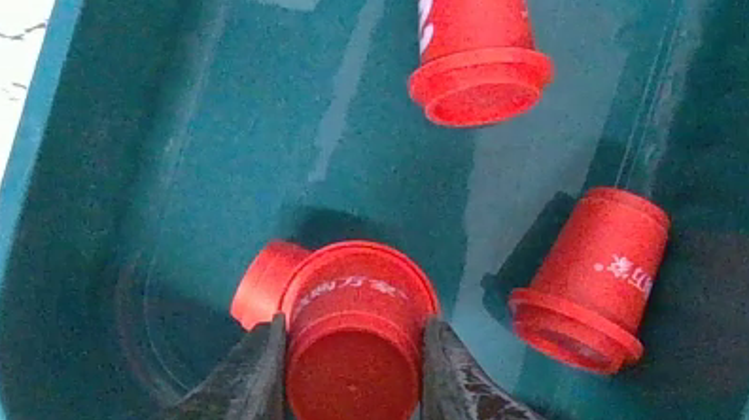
> If you stood behind the camera looking the way it points, which hand would be on the side of the dark teal storage basket at (78,156): left or right?
left
> What sign is the dark teal storage basket at (78,156)'s horizontal offset from centre if rightward counts as positive, positive or negative?
negative
